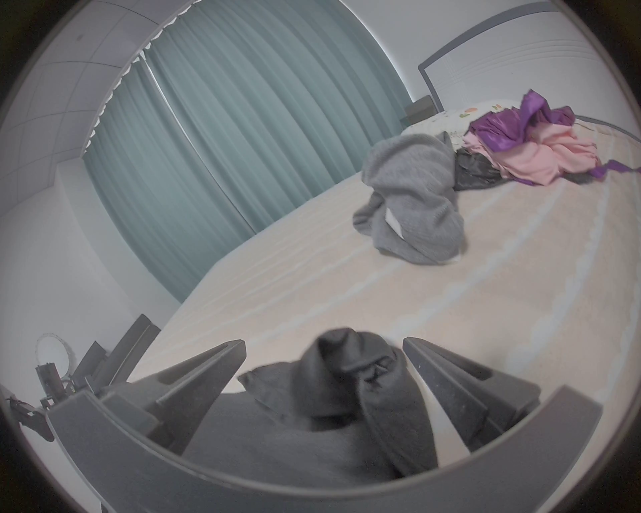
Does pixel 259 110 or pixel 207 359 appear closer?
pixel 207 359

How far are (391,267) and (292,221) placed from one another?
2.075 ft

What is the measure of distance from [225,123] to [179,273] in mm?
1679

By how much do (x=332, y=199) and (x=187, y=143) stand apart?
4.637 feet

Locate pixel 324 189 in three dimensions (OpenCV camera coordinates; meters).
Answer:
(0.035, -0.533, 1.318)

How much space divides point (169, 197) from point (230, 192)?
0.687m

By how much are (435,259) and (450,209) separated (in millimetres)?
53

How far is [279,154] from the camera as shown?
1.180 metres

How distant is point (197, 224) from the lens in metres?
1.421

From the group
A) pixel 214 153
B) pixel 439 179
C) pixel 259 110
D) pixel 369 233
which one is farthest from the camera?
pixel 214 153

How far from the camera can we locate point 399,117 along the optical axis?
1088 millimetres

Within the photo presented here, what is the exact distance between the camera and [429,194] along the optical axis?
0.153 metres

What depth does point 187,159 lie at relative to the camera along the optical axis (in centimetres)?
112.7

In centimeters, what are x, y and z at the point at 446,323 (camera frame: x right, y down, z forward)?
(10.0, 5.2, 11.3)

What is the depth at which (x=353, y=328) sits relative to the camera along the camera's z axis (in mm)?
161

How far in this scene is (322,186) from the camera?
130.8cm

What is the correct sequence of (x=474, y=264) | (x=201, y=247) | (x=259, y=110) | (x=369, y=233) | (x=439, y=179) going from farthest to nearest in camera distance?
(x=201, y=247) > (x=259, y=110) > (x=369, y=233) > (x=439, y=179) > (x=474, y=264)

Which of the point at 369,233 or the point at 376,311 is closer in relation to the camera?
the point at 376,311

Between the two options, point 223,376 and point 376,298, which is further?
point 376,298

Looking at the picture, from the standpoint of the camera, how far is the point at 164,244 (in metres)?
1.502

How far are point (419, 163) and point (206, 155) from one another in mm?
1585

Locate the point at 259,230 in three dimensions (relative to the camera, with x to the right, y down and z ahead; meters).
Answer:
(-0.535, -0.232, 1.467)

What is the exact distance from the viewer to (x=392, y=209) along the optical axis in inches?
7.49
